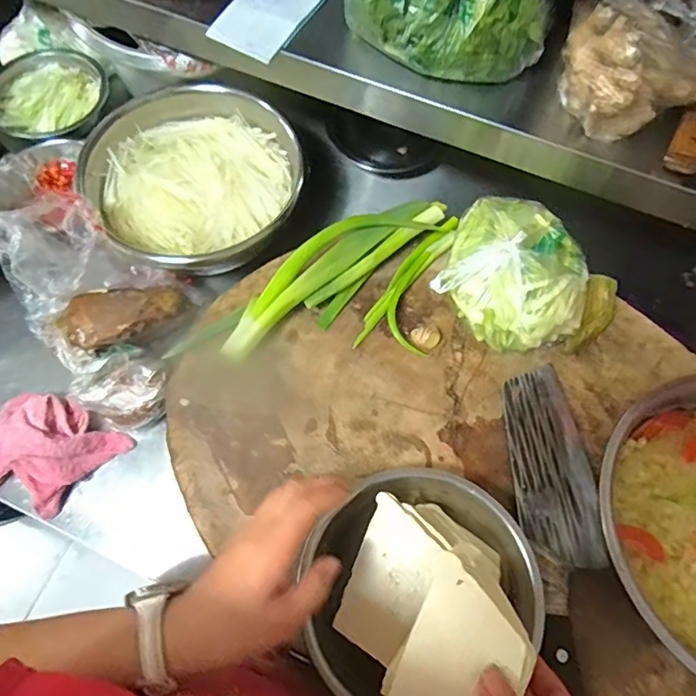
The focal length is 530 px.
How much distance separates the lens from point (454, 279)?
507 mm

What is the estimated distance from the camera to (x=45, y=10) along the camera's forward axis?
2.516 feet

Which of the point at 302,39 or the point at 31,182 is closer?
the point at 302,39

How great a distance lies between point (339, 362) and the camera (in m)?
0.53

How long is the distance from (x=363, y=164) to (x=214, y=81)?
0.22m

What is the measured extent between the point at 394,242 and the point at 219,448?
0.909 feet

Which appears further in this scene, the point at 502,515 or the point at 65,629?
the point at 502,515

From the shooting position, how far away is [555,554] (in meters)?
0.45

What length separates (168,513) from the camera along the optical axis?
0.59m

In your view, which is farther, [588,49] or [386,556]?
[588,49]

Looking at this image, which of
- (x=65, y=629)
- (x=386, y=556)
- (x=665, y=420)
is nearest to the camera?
(x=65, y=629)

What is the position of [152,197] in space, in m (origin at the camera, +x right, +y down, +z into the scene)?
(-0.237, -0.183, 0.640)

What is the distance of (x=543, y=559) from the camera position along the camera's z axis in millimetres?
447

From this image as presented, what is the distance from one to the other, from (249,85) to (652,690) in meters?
0.77

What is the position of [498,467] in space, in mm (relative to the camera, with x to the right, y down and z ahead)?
(143, 114, 499)

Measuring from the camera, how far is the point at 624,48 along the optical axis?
0.45 m

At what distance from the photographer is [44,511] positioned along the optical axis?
21.52 inches

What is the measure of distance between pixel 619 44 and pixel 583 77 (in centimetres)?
4.5

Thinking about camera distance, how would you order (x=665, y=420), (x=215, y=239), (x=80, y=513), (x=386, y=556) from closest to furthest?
(x=386, y=556)
(x=665, y=420)
(x=80, y=513)
(x=215, y=239)

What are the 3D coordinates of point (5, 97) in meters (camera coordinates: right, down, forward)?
(-0.483, -0.353, 0.741)

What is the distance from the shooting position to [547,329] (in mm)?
496

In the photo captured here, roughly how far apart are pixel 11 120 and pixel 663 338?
2.798 ft

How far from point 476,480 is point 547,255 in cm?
22.2
